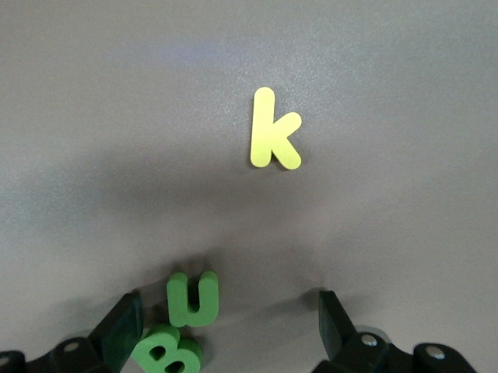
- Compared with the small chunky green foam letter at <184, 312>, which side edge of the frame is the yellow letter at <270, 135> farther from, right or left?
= left
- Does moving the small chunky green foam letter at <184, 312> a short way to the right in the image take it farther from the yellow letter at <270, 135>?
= no
